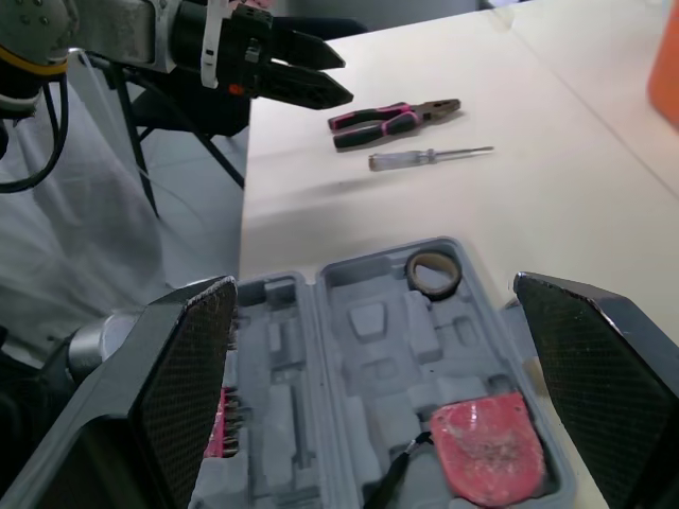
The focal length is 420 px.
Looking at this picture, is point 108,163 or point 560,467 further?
point 108,163

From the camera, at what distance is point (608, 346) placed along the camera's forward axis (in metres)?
0.068

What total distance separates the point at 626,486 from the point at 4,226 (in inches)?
27.91

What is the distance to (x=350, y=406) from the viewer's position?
10.64 inches

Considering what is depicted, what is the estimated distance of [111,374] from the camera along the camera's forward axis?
6.1cm

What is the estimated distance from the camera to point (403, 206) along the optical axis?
40.3 cm

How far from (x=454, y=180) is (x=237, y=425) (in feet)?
0.972

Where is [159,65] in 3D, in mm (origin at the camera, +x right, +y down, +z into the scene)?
(-142, -147, 319)

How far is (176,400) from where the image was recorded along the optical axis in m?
0.067

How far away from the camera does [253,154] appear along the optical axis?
506 millimetres

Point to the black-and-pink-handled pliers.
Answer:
(396, 118)

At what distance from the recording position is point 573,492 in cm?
21.9

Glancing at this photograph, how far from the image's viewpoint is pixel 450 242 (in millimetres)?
341

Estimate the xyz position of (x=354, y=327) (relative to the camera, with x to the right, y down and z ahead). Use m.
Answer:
(0.009, 0.055, 0.317)

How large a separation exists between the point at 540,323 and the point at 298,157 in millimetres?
425

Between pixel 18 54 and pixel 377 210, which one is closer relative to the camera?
pixel 18 54

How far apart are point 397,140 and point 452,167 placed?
0.078 metres

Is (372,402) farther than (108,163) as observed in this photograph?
No
